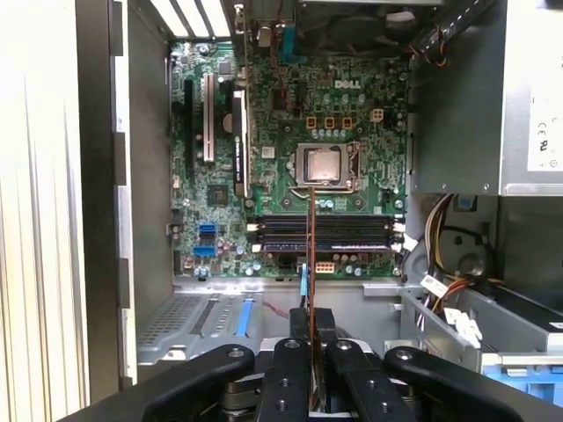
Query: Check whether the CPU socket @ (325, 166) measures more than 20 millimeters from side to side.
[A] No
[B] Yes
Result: [B]
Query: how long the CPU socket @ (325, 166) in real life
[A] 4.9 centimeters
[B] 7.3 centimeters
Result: [B]
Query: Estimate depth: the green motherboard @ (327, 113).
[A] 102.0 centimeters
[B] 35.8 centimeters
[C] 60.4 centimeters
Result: [B]
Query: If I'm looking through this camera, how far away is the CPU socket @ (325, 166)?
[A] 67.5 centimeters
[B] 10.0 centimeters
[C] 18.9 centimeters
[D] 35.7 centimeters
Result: [D]
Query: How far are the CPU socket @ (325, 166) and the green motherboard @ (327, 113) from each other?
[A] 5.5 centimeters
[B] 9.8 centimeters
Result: [A]
